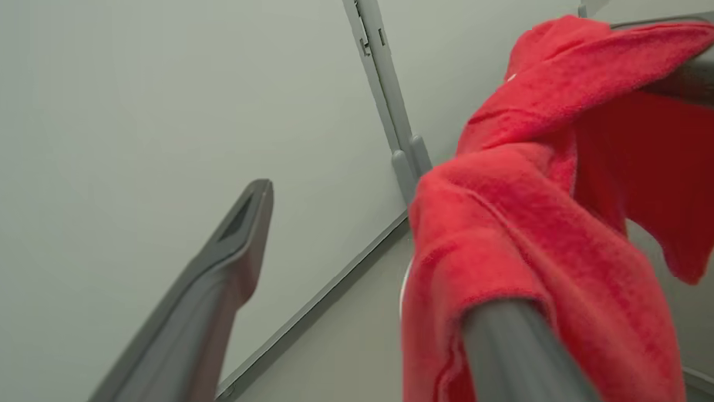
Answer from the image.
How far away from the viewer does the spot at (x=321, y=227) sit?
Approximately 32.4 inches
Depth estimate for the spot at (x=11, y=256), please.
Approximately 18.6 inches
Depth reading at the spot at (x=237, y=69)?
Approximately 24.3 inches
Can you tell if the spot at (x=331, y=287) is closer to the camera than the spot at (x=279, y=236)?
No
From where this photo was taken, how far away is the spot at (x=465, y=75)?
Approximately 39.8 inches
